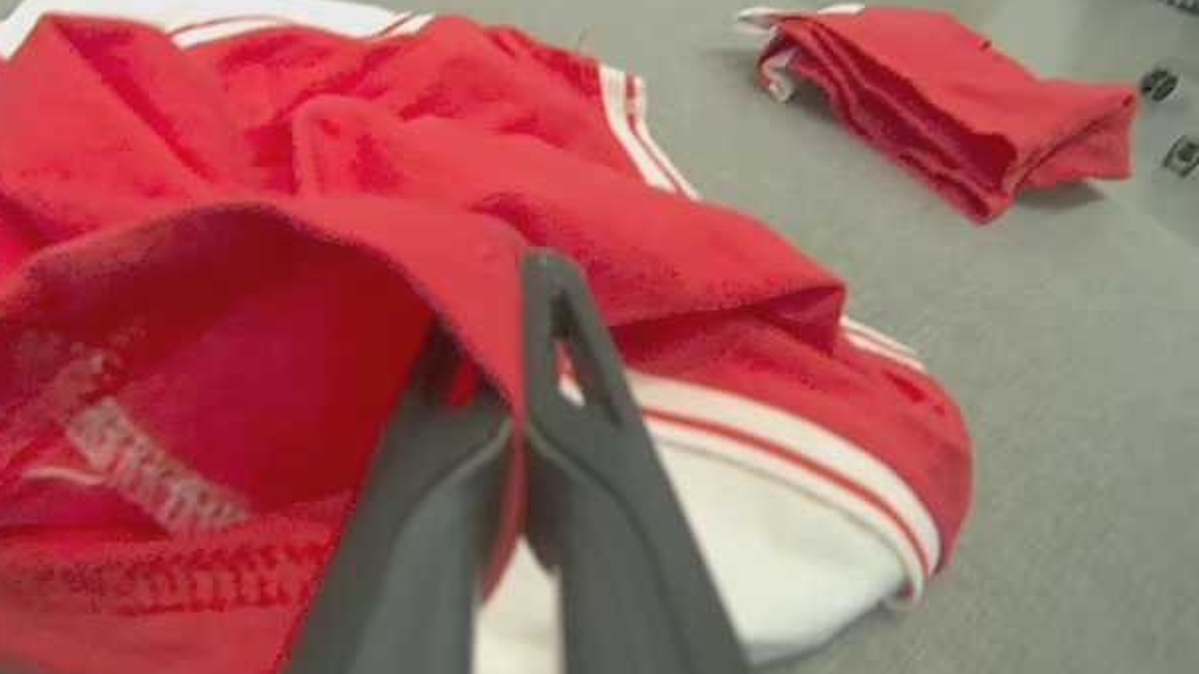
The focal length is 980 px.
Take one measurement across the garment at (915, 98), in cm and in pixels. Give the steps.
Physical size ≈ 16.3 cm
Endpoints: (764, 39), (1116, 177)
Apparent size = √((1116 - 764)² + (177 - 39)²) = 378 px
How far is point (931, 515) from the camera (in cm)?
21.2
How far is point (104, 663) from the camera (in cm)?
12.9
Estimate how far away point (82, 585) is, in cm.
13.1
